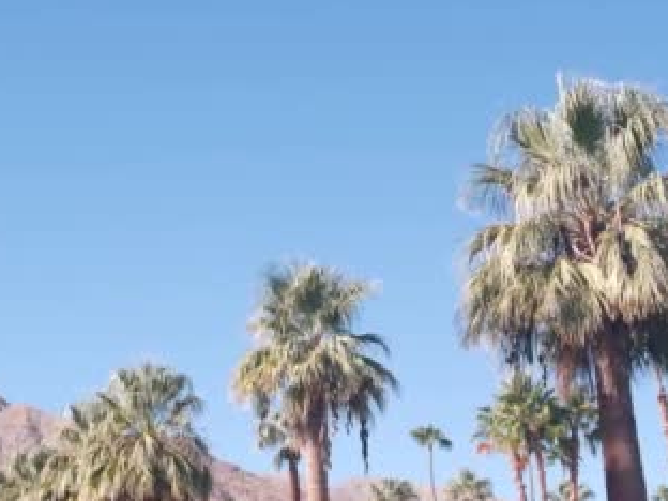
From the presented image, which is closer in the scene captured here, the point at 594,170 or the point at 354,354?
the point at 594,170

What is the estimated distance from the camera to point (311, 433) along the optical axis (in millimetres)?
36686

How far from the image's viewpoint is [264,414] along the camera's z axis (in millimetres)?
38545

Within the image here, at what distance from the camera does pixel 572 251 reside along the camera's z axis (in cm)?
2132

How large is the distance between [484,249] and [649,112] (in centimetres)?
325

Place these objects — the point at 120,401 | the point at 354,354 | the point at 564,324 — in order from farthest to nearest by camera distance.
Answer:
the point at 120,401 > the point at 354,354 > the point at 564,324

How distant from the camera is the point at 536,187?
21220mm

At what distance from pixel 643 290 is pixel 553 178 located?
2219mm

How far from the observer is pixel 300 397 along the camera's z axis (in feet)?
120

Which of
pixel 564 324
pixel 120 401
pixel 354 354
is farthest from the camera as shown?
pixel 120 401

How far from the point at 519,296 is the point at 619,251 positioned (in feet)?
5.26

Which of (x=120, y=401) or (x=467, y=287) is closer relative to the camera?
(x=467, y=287)

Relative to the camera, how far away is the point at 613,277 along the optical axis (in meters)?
20.0

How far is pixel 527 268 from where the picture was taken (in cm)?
2105

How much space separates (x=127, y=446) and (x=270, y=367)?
8857 millimetres

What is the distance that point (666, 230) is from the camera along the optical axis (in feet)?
68.7

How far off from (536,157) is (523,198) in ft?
2.24

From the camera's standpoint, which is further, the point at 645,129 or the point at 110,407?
the point at 110,407

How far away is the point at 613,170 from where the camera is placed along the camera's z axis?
2084cm

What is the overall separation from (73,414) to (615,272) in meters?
32.7

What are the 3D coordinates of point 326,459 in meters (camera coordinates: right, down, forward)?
(-0.20, 5.69, 36.55)

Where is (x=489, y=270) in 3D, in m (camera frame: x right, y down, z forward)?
(2.41, 0.32, 21.21)

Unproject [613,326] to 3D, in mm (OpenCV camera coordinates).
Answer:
(4139, 1138, 20389)
